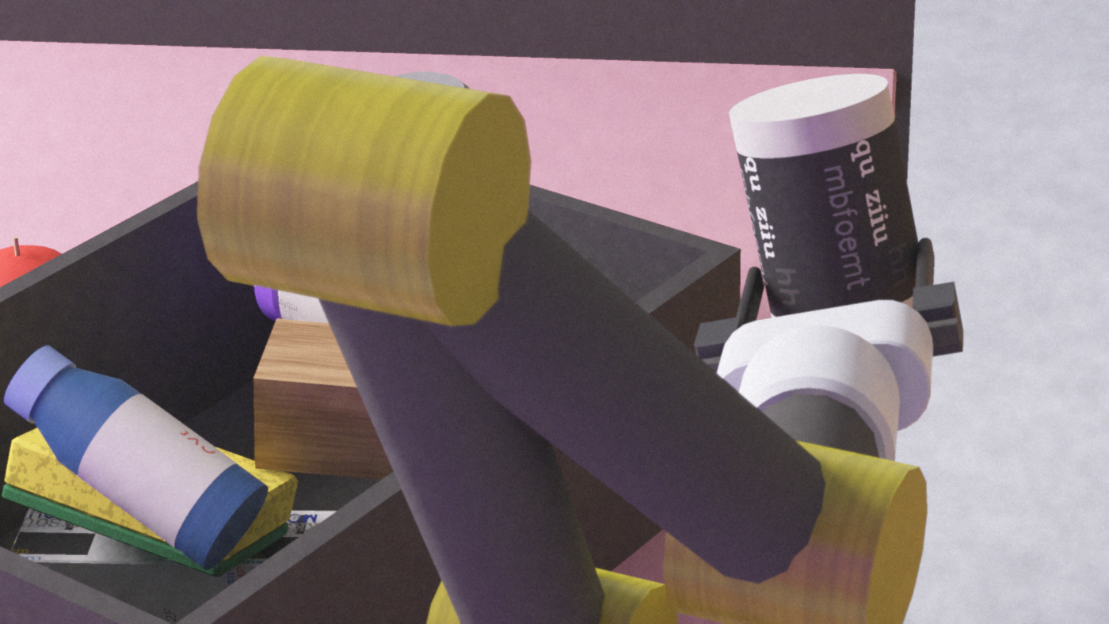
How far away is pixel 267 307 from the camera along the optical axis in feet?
4.19

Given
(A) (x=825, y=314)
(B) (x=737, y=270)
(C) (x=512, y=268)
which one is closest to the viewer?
(C) (x=512, y=268)

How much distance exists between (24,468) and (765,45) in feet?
2.36

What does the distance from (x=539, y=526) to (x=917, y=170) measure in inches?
95.58

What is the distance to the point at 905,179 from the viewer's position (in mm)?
1101

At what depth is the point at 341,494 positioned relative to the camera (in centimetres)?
129.6

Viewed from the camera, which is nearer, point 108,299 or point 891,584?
point 891,584

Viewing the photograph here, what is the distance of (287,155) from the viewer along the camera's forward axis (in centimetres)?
67.7

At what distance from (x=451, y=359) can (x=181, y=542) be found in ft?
1.29

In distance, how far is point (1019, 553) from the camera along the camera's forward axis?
247.5cm

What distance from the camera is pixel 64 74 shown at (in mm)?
1749

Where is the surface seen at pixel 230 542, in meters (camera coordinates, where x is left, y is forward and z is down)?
(0.133, 1.110, 0.094)

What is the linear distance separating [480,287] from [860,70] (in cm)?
105.9

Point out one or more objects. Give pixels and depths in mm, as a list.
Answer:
- bottle [827,193]: 1079 mm

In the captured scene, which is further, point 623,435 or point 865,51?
point 865,51

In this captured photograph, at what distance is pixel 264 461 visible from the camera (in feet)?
3.87

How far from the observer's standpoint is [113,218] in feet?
5.13

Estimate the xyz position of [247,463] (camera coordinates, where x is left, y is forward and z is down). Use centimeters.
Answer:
(13.4, 118.7, 6.6)
